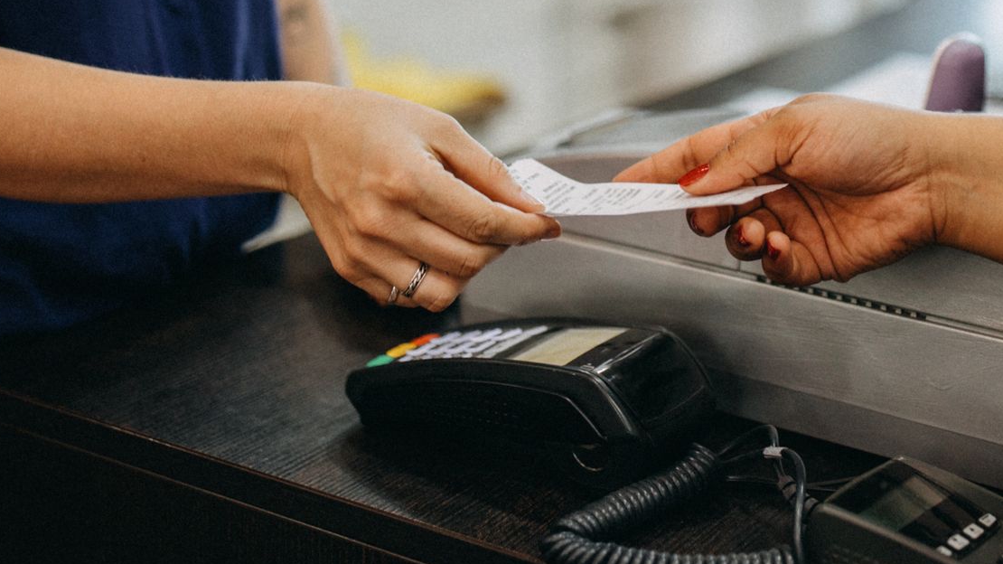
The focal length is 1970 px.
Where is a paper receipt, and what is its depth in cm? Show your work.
Position in the image: (615, 194)
Opposite edges: (510, 173), (781, 188)
Apparent size = √((781 − 510)² + (188 − 173)²) = 271 px
Actual size ≈ 14.0 cm
Distance from the camera = focal length × actual size / apparent size = 1970 × 14.0 / 271 = 101.8 cm
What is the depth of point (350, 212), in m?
1.013
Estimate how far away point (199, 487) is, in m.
1.055
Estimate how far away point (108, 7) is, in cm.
121.9
